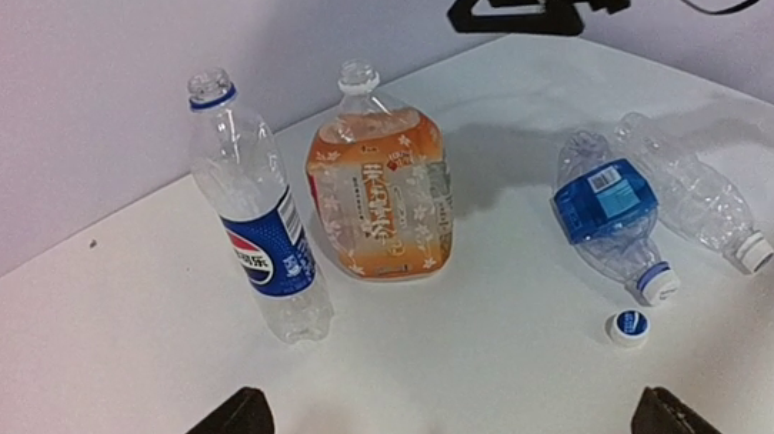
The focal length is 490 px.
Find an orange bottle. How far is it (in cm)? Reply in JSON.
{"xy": [380, 194], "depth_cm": 38.2}
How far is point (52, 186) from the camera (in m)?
0.494
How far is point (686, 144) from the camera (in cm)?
55.2
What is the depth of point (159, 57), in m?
0.538
